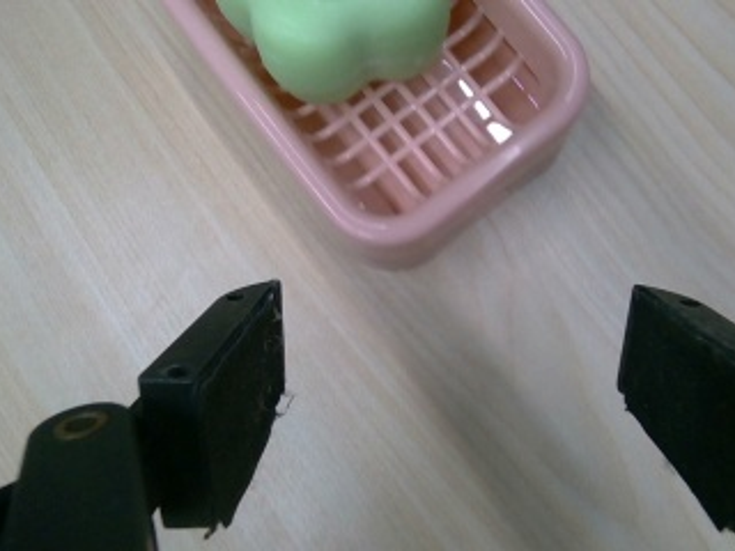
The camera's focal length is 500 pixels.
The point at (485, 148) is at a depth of 15.4 centimetres.
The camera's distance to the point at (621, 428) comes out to 15.0 centimetres.
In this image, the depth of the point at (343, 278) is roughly 16.4 centimetres.
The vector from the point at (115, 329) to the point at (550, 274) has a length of 14.3 centimetres.
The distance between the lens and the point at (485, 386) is 15.5 centimetres.
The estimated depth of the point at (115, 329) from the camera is 17.0 centimetres.
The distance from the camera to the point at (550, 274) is 15.7 centimetres.
